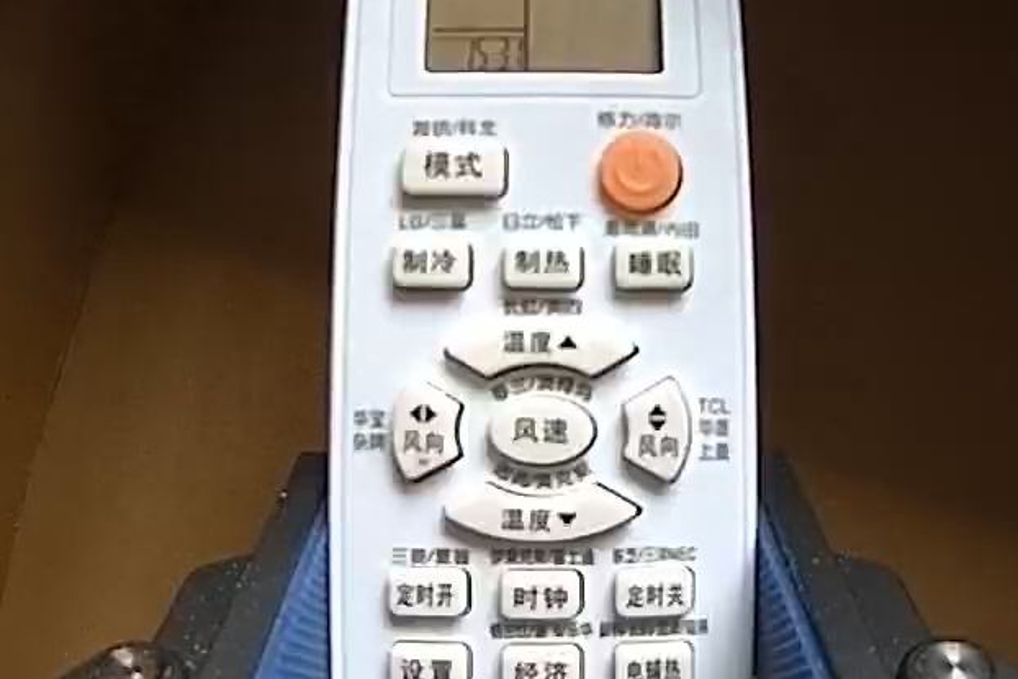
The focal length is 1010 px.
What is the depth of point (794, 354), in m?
0.17
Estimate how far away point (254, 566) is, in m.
0.10
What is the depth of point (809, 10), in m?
0.18
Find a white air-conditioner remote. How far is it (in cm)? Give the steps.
Location: (540, 364)
Edge pixels: (331, 373), (753, 373)
Size in pixels = 753 - 331 = 422 px
Actual size ≈ 4.6 cm
Distance from the camera = focal length × actual size / size in pixels = 1010 × 4.6 / 422 = 11.0 cm
